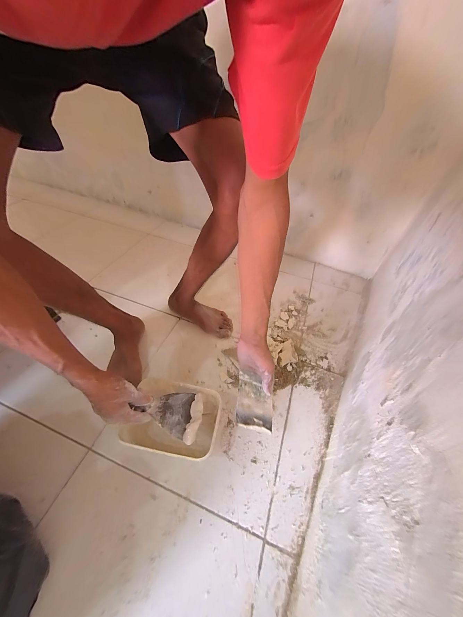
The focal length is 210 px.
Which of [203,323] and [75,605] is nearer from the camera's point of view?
[75,605]

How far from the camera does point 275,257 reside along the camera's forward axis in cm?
33.7

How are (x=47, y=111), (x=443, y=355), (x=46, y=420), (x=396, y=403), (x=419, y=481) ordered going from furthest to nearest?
1. (x=46, y=420)
2. (x=47, y=111)
3. (x=396, y=403)
4. (x=443, y=355)
5. (x=419, y=481)

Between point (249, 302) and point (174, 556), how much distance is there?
47.5cm

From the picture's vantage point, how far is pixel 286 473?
47.2 cm

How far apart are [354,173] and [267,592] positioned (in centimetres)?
108.3

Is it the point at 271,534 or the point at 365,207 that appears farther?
the point at 365,207

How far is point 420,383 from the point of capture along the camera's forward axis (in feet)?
0.998

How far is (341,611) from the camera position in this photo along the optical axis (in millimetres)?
255

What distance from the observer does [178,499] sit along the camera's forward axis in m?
0.431

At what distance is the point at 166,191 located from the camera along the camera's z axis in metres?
1.064

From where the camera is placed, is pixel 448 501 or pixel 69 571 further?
pixel 69 571

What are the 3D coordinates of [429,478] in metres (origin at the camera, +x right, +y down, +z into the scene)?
(0.205, 0.176, 0.222)

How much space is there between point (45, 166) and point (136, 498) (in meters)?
1.627

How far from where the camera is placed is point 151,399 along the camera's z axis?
1.409ft

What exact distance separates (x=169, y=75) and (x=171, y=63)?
0.014m

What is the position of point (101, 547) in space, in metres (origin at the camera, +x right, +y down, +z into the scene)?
(-0.235, 0.430, 0.387)

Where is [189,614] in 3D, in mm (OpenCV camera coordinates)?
(-67, 490, 344)

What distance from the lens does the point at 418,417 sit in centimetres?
27.7

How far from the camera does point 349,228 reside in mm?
869

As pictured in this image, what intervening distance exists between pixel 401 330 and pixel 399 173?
57.8 centimetres

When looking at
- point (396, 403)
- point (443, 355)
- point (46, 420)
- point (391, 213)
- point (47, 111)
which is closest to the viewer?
point (443, 355)

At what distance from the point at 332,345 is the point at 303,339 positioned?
0.305 ft
